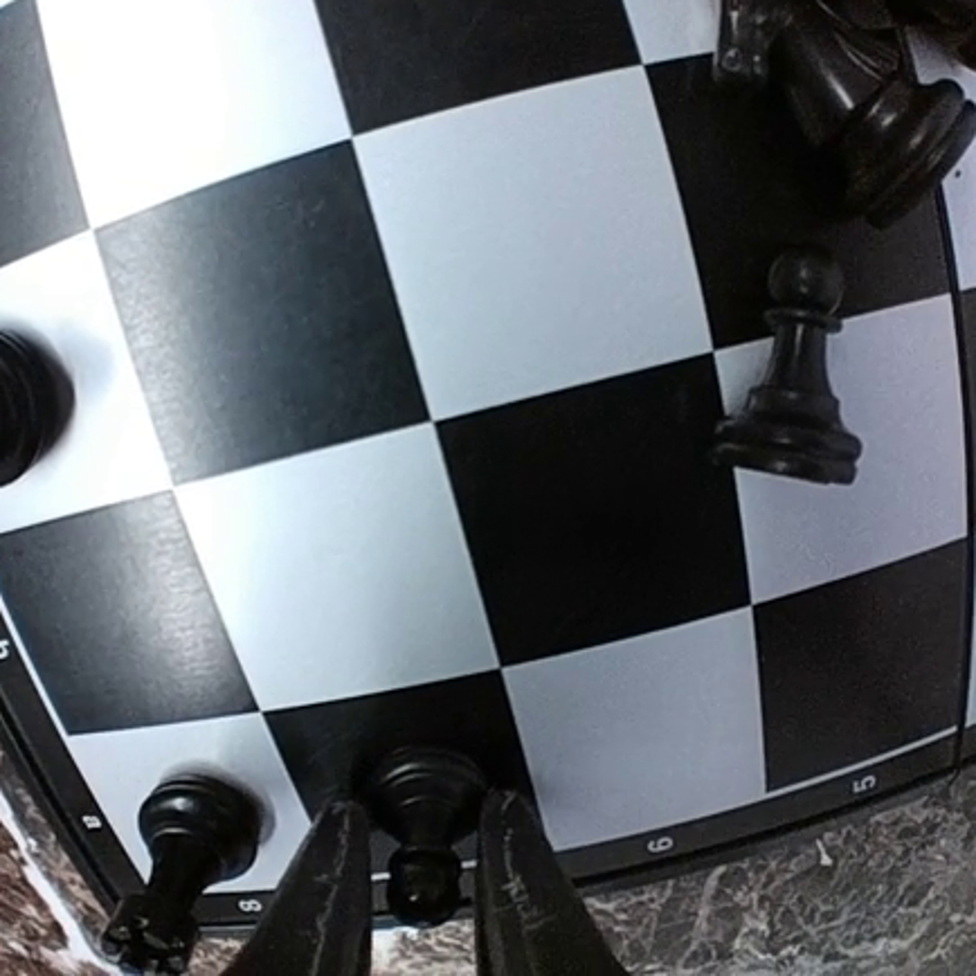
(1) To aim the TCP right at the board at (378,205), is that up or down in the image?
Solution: up
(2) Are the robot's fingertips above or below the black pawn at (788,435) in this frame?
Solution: below
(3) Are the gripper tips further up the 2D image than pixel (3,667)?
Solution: no
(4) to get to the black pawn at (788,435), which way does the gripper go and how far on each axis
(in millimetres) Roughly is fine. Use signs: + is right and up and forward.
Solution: [35, 58, 0]
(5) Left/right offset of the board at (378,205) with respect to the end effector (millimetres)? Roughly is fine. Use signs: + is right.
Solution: -5
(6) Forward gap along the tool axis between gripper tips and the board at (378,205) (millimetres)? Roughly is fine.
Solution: 18
